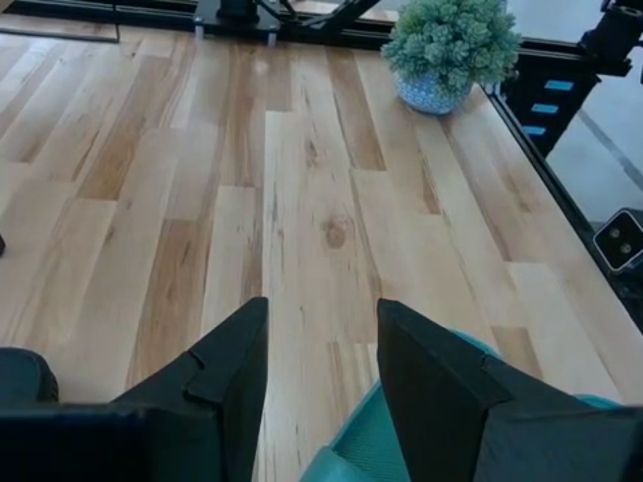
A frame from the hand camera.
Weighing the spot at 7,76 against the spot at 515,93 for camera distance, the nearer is the spot at 7,76.
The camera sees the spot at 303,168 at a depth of 45.5 centimeters.
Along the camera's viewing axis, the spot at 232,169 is 43.5 centimeters out.
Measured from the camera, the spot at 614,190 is 211.7 centimeters away.
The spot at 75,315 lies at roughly 29.6 centimeters from the camera.
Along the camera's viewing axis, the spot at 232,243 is 36.8 centimeters out.
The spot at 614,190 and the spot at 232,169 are 222.9 centimeters apart.
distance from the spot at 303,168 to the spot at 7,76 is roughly 37.5 centimeters
